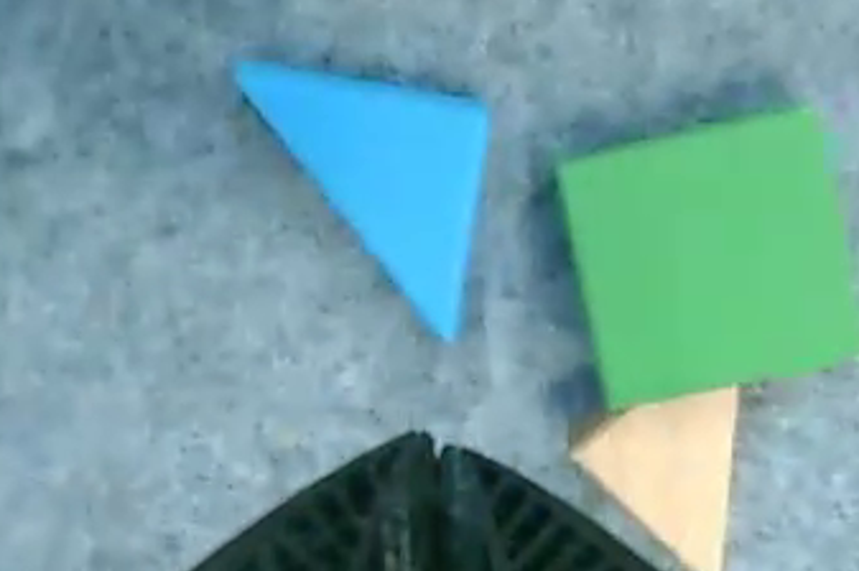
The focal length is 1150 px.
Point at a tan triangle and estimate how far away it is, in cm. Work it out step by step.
Position in the image: (658, 457)
Edge pixels: (594, 476), (726, 488)
Size in pixels = sqrt((726 - 594)^2 + (488 - 476)^2) = 133 px
Real size: about 2.0 cm
Distance from the camera = focal length * real size / size in pixels = 1150 * 2.0 / 133 = 17.3 cm
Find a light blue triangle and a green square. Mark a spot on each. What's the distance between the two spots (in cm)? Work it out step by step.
Light blue triangle: at (393, 154), depth: about 15.5 cm
Green square: at (709, 243), depth: about 15.4 cm
Offset across the image: about 4.4 cm
Depth offset = 15.5 - 15.4 = 0.1 cm
Distance = sqrt(offset across the image^2 + depth offset^2) = sqrt(4.4^2 + 0.1^2) = 4.4 cm
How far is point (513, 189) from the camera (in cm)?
16.5
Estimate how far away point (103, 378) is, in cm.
17.5
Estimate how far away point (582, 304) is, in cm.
17.0
